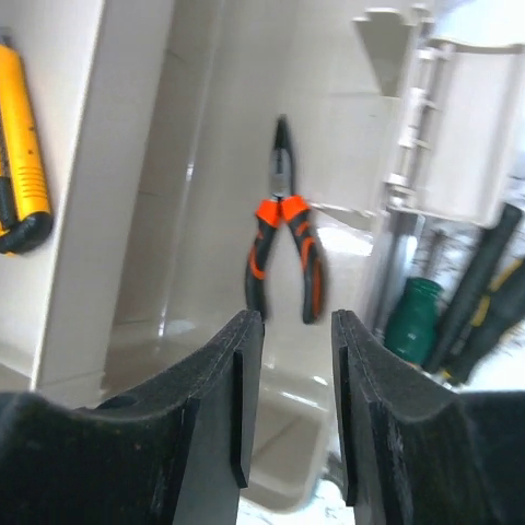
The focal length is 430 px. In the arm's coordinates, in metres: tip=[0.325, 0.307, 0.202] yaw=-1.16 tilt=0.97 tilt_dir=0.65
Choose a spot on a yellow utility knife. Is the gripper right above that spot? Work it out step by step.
Yellow utility knife: at (23, 226)
Going straight down, the gripper lands at: (383, 304)
Offset right in the picture ≈ -0.183 m
Offset up in the picture ≈ 0.049 m
Picture right, in the arm's axes = (cos(yaw), sin(yaw)) = (cos(-1.16), sin(-1.16)) = (0.399, -0.917)
Picture up, in the arm's axes = (-sin(yaw), cos(yaw)) = (0.917, 0.399)
Move = offset right × picture right + offset up × picture up = -0.183 × (0.399, -0.917) + 0.049 × (0.917, 0.399) = (-0.028, 0.187) m
New position = tip + move = (0.325, 0.307) + (-0.028, 0.187) = (0.297, 0.494) m
Distance to move = √((-0.028)² + 0.187²) = 0.189 m
Lined up (within 0.02 m)? 0.189 ≥ 0.02, so no
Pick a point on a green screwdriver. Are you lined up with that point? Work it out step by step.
Green screwdriver: at (410, 330)
Going straight down, the gripper lands at: (383, 304)
Offset right in the picture ≈ 0.021 m
Offset up in the picture ≈ -0.017 m
Picture right, in the arm's axes = (cos(yaw), sin(yaw)) = (cos(-1.16), sin(-1.16)) = (0.399, -0.917)
Picture up, in the arm's axes = (-sin(yaw), cos(yaw)) = (0.917, 0.399)
Move = offset right × picture right + offset up × picture up = 0.021 × (0.399, -0.917) + (-0.017) × (0.917, 0.399) = (-0.007, -0.026) m
New position = tip + move = (0.325, 0.307) + (-0.007, -0.026) = (0.318, 0.281) m
Distance to move = √((-0.007)² + (-0.026)²) = 0.027 m
Lined up (within 0.02 m)? 0.027 ≥ 0.02, so no
